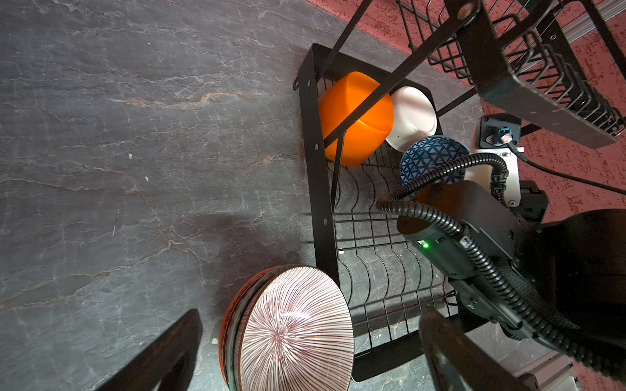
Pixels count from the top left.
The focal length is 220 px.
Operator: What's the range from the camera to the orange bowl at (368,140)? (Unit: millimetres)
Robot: 298 mm.
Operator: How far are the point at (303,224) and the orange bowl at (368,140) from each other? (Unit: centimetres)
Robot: 14.2 cm.
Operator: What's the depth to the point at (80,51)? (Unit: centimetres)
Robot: 24.7 cm.
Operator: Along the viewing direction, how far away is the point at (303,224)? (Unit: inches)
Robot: 12.5 in.
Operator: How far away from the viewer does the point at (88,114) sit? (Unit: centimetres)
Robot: 23.5 cm.
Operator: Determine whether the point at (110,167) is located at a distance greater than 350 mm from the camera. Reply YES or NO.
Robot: NO.
